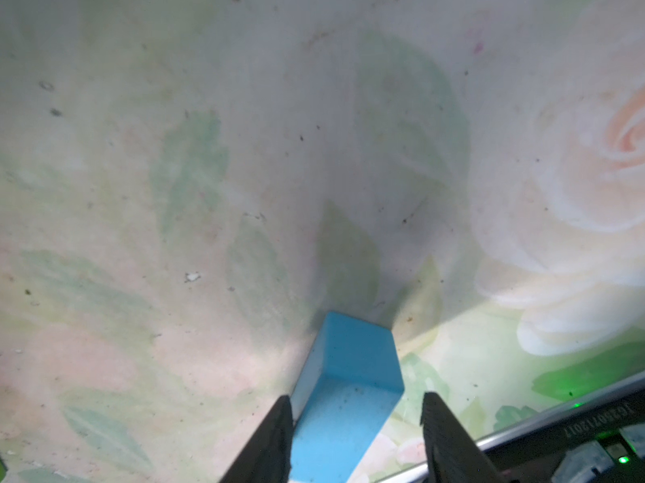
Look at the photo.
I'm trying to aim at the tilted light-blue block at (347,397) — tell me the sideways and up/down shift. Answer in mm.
left by 1 millimetre / up by 11 millimetres
